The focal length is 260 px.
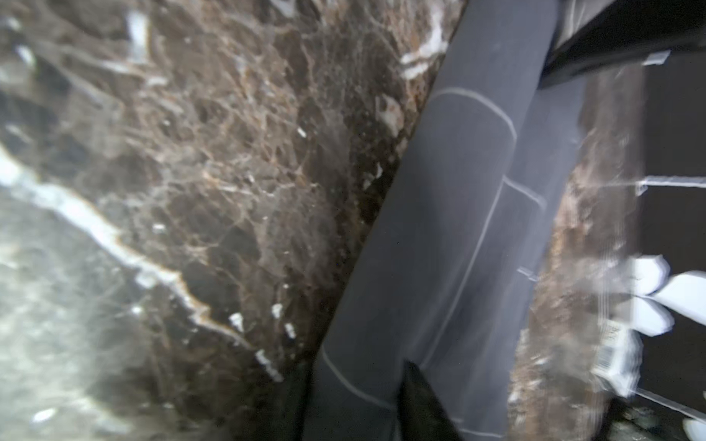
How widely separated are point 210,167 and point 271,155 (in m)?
0.019

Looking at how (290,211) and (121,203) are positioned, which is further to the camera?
(290,211)

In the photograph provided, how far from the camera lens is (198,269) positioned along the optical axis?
7.8 centimetres

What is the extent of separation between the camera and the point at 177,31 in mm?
72

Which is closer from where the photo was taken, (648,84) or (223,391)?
(223,391)

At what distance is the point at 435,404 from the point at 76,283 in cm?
10.0

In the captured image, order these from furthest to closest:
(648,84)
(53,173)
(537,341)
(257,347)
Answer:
(648,84), (537,341), (257,347), (53,173)

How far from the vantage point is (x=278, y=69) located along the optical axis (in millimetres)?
85

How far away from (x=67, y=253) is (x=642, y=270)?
1.930 feet

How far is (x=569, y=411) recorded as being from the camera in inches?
10.75

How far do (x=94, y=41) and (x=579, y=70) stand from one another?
18.4 centimetres

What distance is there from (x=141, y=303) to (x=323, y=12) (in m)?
0.105

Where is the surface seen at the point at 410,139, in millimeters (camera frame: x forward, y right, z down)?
(115, 25, -33)

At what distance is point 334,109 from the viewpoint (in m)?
0.096

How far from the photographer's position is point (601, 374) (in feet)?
1.079

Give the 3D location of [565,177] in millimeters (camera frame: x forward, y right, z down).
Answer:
(181, 148, -28)

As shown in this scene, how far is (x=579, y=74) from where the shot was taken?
0.126 m

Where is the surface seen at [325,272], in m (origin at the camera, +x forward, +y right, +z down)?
(0.097, -0.010, 0.019)

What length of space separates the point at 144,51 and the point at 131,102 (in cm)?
1.3

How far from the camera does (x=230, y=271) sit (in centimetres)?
8.2

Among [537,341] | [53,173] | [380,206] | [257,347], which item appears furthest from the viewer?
[537,341]

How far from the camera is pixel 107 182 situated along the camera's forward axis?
0.067 meters

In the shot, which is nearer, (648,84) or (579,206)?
(579,206)
